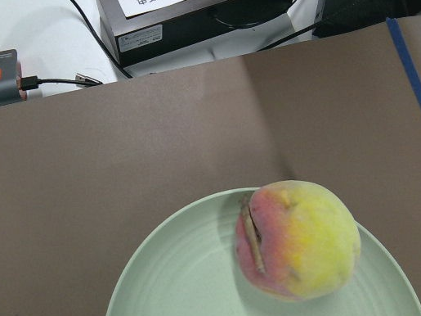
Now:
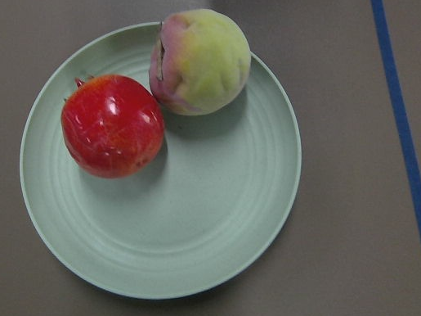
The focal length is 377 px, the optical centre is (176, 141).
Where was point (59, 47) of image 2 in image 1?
[107, 211]
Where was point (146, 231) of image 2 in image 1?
out of view
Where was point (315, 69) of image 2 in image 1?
[393, 215]
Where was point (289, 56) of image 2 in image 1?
[365, 202]
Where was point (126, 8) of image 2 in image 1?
[179, 159]
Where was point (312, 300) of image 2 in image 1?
out of view
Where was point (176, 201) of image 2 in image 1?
out of view
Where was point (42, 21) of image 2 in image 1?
[81, 181]
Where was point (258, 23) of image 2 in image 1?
[326, 168]
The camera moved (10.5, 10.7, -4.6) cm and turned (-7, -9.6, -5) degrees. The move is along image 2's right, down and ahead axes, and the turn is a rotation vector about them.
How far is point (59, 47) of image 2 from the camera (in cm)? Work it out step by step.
In image 1: (107, 211)
Lens distortion: small
Without the rotation = (107, 211) rotated by (7, 9.6, 5) degrees = (168, 160)
Parallax in y = 160 - 47 = 113 px
Pixels from centre = 160 - 141 = 19 px
Depth = (focal length * move down - pixels from centre * move ahead) / parallax = (377 * 10.7 - 19 * (-4.6)) / 113 = (4033.9 - (-87.4)) / 113 = 4121.3 / 113 = 36.5 cm
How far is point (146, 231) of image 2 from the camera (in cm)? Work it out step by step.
In image 1: out of view, so can't triangulate
Depth: about 31.6 cm
